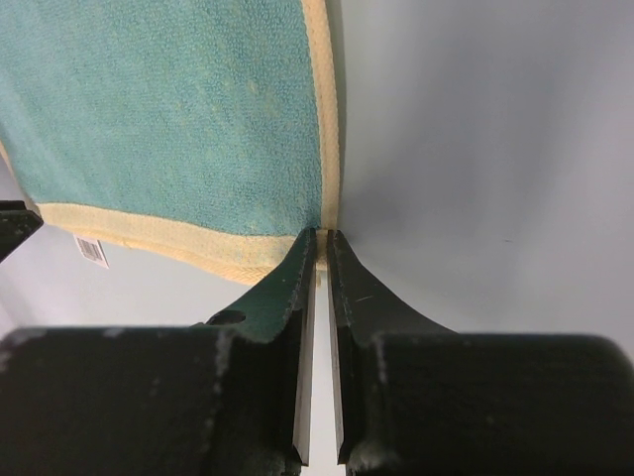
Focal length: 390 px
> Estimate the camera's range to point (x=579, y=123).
114 mm
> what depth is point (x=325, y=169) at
151 mm
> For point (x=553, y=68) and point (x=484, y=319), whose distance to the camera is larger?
Point (x=484, y=319)
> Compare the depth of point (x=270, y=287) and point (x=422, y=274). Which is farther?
Point (x=422, y=274)
